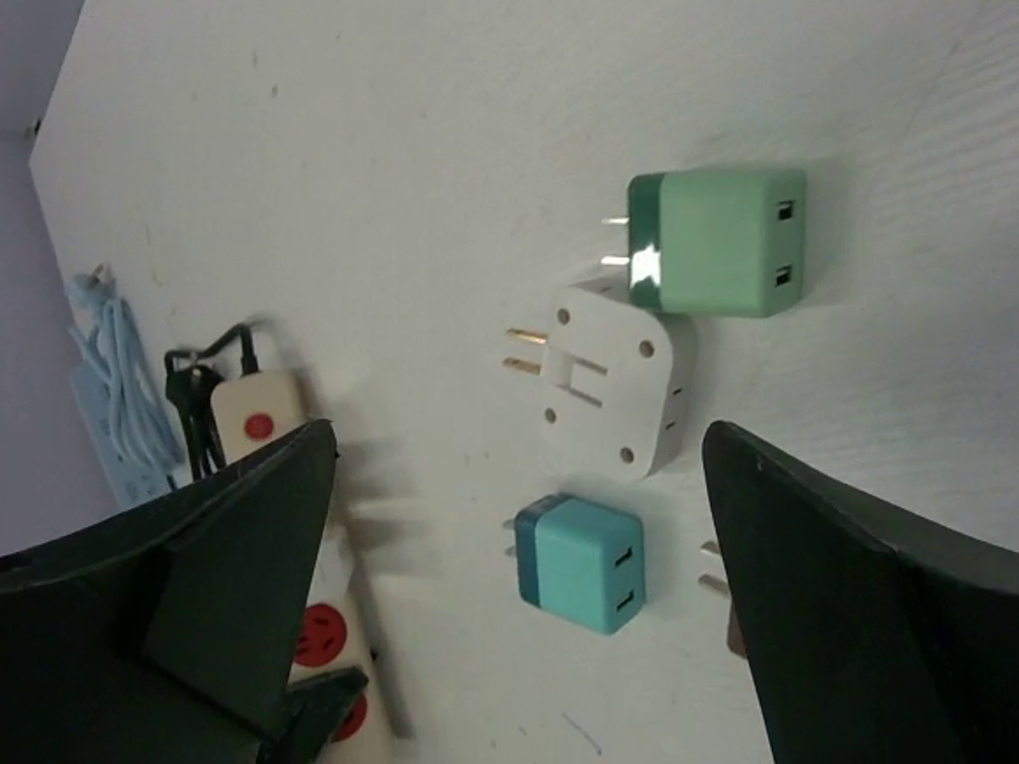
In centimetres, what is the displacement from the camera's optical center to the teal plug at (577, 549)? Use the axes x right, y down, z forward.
(1.9, 7.1, 25.0)
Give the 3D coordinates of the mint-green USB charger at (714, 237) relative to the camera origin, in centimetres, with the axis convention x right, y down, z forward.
(5.2, -3.2, 18.9)
